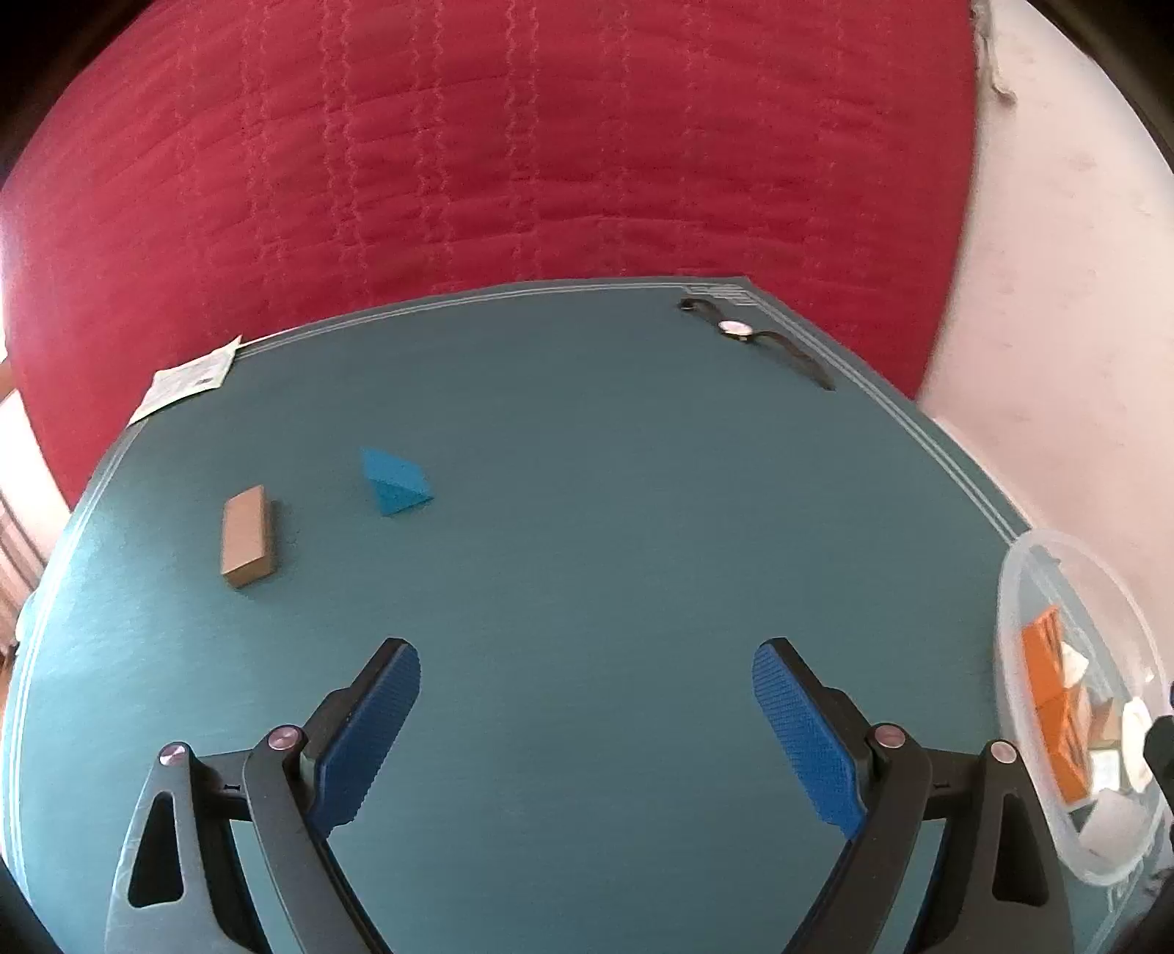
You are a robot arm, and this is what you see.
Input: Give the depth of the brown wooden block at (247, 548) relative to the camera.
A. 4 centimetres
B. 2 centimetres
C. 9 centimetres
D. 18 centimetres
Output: D
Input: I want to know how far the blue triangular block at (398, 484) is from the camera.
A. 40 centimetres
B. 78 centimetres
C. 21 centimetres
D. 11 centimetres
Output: C
